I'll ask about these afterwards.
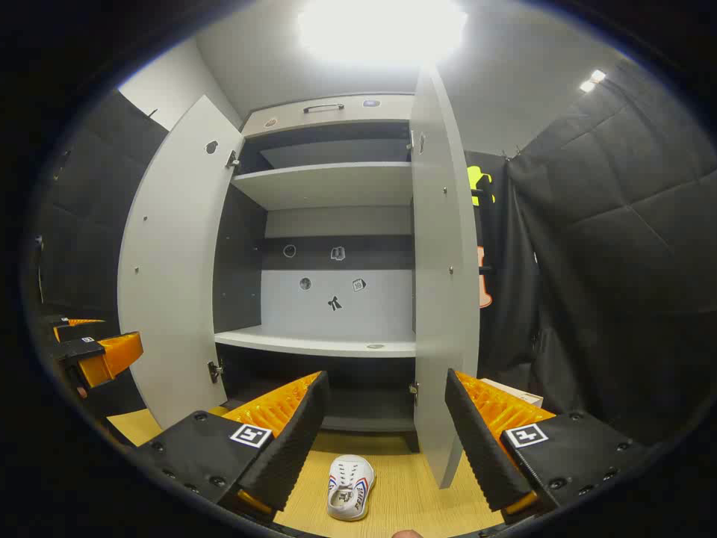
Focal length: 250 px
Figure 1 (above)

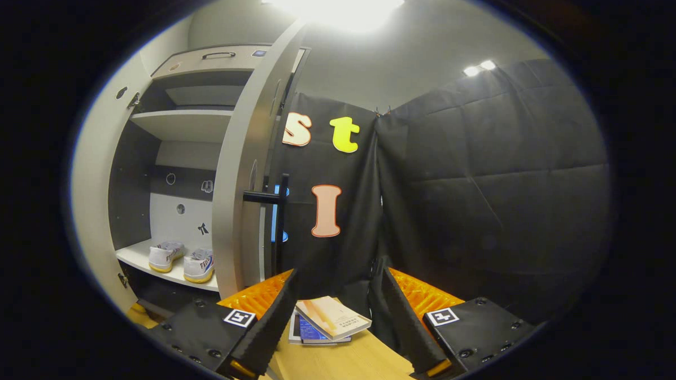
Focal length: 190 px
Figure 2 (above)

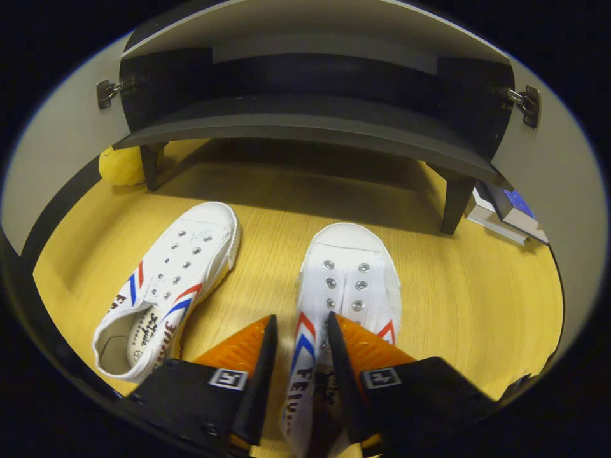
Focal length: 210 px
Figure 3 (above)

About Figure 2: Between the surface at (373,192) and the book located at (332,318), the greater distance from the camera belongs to the surface at (373,192).
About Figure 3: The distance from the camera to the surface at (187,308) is 12.5cm.
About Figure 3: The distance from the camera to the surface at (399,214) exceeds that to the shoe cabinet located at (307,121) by 8.4cm.
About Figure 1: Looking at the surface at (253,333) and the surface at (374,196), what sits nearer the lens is the surface at (253,333).
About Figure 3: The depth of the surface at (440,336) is 13.9cm.
